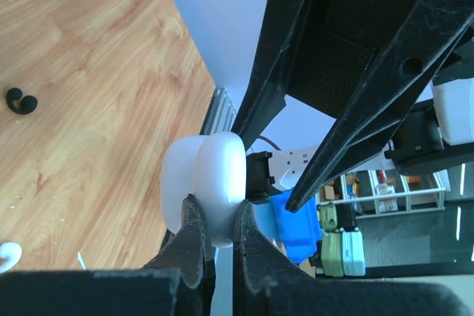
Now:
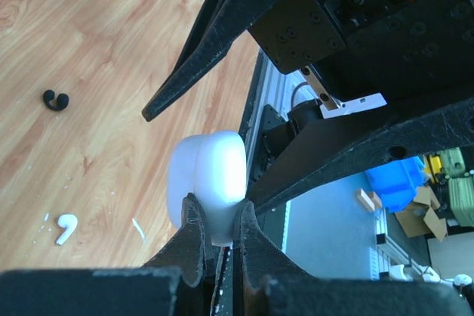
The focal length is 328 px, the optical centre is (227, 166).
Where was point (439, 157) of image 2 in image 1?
[320, 212]
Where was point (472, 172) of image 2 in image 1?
[341, 230]
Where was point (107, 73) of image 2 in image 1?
[79, 82]
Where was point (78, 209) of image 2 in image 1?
[21, 235]
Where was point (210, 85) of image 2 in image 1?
[170, 116]
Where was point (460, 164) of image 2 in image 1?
[334, 221]
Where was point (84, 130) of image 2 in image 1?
[45, 142]
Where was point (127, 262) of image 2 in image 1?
hidden
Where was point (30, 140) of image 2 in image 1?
out of view
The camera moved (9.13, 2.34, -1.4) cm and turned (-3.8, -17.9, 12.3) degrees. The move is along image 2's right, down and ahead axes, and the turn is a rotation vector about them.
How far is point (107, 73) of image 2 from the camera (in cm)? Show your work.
Match in image 1: (79, 82)
Lens distortion: small
Without the rotation = (79, 82) rotated by (3.8, 17.9, -12.3) degrees = (173, 88)
Disparity in x = 173 − 107 = 66 px
Pixels from centre = 173 − 227 = -54 px
Depth = (focal length × move right − pixels from centre × move ahead) / disparity = (328 × 9.13 − (-54) × (-1.4)) / 66 = (2994.64 − 75.6) / 66 = 2919.04 / 66 = 44.2 cm
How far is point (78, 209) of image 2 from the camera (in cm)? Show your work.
Match in image 1: (21, 235)
Lens distortion: small
Without the rotation = (21, 235) rotated by (3.8, 17.9, -12.3) degrees = (159, 232)
Disparity in x = 159 − 78 = 81 px
Pixels from centre = 159 − 227 = -68 px
Depth = (focal length × move right − pixels from centre × move ahead) / disparity = (328 × 9.13 − (-68) × (-1.4)) / 81 = (2994.64 − 95.2) / 81 = 2899.44 / 81 = 35.8 cm
